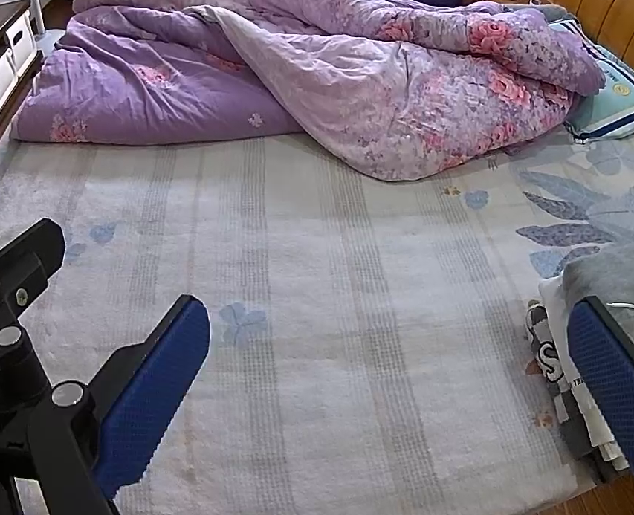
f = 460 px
Prompt: Distance from camera to pixel x=137, y=41 minus distance to pixel x=288, y=313: what is it, in mm?
Response: Approximately 350 mm.

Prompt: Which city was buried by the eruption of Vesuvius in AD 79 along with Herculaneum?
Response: Pompeii

Prompt: Find the distance between the grey garment at x=627, y=289 and the camera. Give it in mm.
Response: Approximately 583 mm.

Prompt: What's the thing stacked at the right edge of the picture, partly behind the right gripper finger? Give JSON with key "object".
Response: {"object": "folded clothes"}

Prompt: Has pixel x=574, y=138 got more than 2200 mm of space between it and the camera? Return a boolean.
Response: False

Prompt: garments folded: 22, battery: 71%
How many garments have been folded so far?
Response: 22 garments have been folded so far.

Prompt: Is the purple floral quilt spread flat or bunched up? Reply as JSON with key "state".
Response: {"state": "bunched up"}

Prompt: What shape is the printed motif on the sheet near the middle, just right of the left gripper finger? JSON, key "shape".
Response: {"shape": "clover-like flower"}

